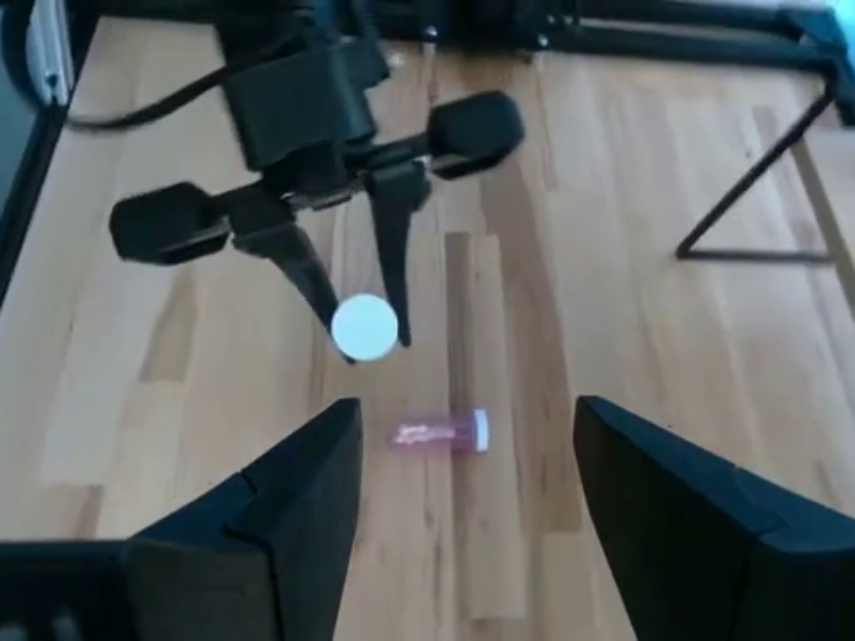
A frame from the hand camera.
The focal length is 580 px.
are the fingers sitting to the right of the white cap located at (366, 328)? Return JSON. -> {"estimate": true}
which way does the white cap located at (366, 328) move in the image to get to the pink bottle, up or down? Return JSON. -> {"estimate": "down"}
If someone dragged the pink bottle to the white cap located at (366, 328), would that drag bring the object closer to the camera or farther from it? Return JSON. -> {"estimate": "closer"}
